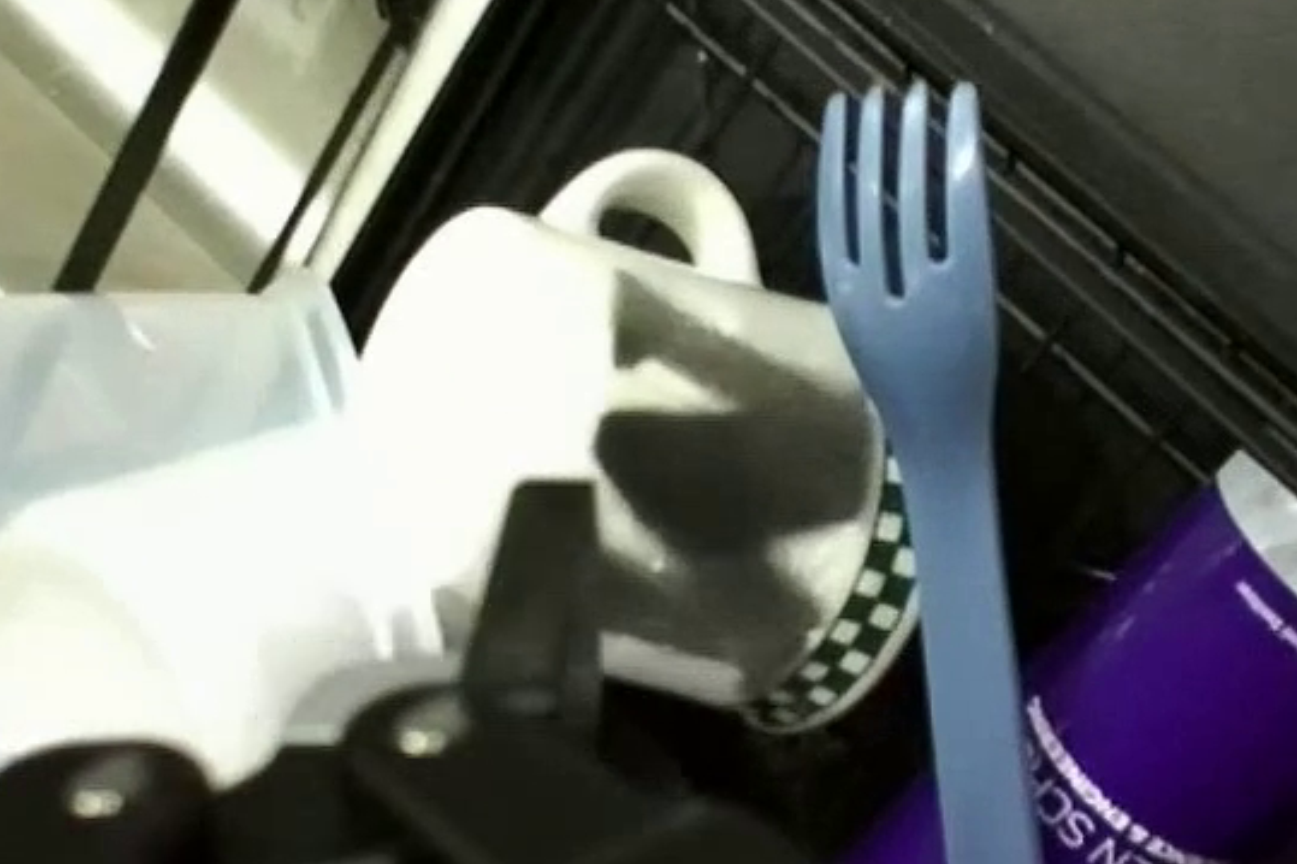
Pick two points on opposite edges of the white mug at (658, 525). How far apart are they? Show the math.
True size ~ 9.4 cm
Endpoints: (541, 214), (725, 703)
Apparent size = sqrt((725 - 541)**2 + (703 - 214)**2) = 522 px
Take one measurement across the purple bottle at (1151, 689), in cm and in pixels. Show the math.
True size ~ 4.5 cm
Endpoints: (1079, 619), (1282, 817)
Apparent size = sqrt((1282 - 1079)**2 + (817 - 619)**2) = 284 px
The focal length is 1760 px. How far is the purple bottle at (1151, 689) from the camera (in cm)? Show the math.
Distance from the camera = focal length * true size / apparent size = 1760 * 4.5 / 284 = 27.9 cm
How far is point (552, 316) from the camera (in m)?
0.292
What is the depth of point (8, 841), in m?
0.100
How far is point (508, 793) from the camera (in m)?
0.107
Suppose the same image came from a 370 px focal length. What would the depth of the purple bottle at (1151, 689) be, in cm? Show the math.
Distance from the camera = focal length * true size / apparent size = 370 * 4.5 / 284 = 5.9 cm
